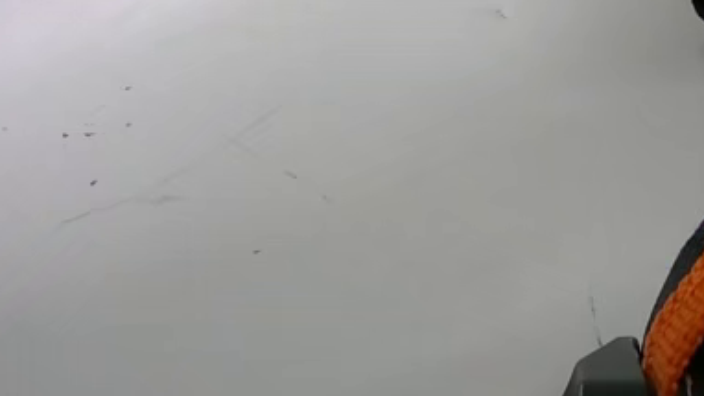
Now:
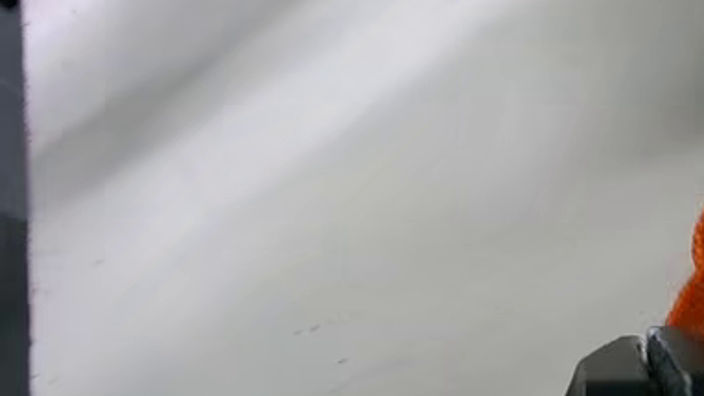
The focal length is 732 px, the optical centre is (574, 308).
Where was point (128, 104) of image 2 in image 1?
out of view
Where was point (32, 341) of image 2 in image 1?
out of view
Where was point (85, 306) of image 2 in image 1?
out of view
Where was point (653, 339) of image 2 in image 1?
moved
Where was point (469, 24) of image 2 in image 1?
out of view
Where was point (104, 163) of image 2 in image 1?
out of view
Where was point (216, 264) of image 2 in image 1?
out of view
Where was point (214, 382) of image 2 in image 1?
out of view
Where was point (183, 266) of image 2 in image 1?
out of view
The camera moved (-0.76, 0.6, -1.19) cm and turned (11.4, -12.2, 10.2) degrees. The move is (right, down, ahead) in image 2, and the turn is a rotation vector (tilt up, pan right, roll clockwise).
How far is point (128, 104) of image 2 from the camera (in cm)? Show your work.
Same point in image 1: out of view, so can't triangulate
Estimated depth: about 22.8 cm
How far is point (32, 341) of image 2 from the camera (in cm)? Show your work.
Same point in image 1: out of view, so can't triangulate
Estimated depth: about 19.7 cm
